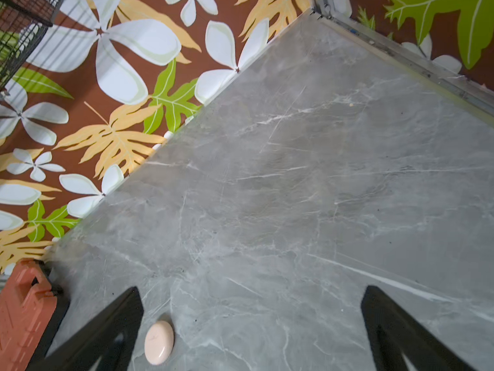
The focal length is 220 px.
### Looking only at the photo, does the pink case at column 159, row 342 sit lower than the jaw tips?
yes

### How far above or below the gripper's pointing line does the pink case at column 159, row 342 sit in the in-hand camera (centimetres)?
25.6 centimetres down

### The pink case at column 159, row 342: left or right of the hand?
left

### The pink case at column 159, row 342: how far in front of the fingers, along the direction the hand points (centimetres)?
11.9 centimetres

